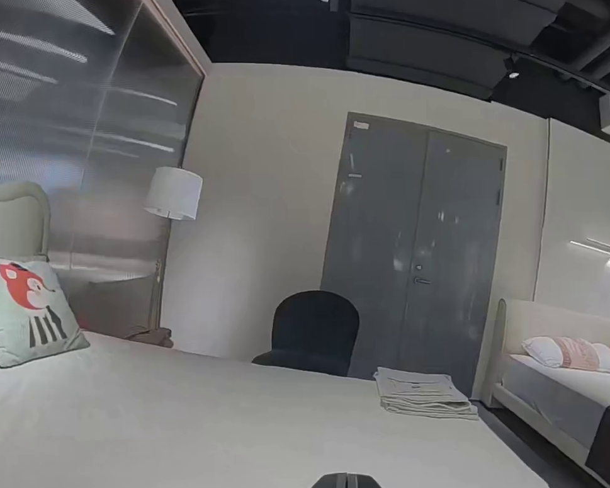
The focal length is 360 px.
Operator: Using depth, how far is the point at x=505, y=91 from the point at x=172, y=284? [m] Digits only.
Robot: 3.50
Operator: How far back from the lens is the point at x=441, y=322? [m] Digits only.
Robot: 2.77
Operator: Would you say the point at x=143, y=332 sits under 3 m away from the camera? Reply YES or NO.
Robot: YES
